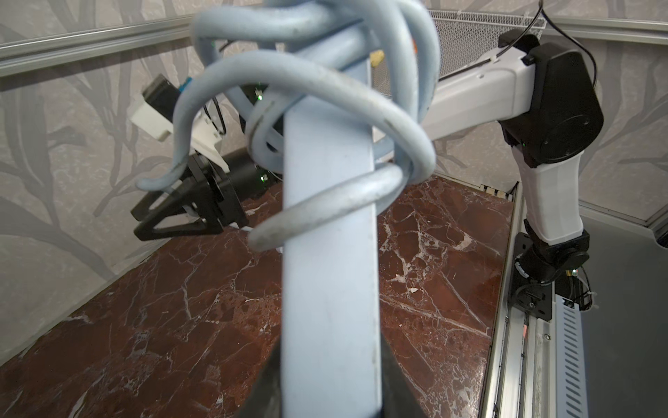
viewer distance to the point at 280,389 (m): 0.064
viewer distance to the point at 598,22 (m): 0.461
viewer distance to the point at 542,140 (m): 0.263
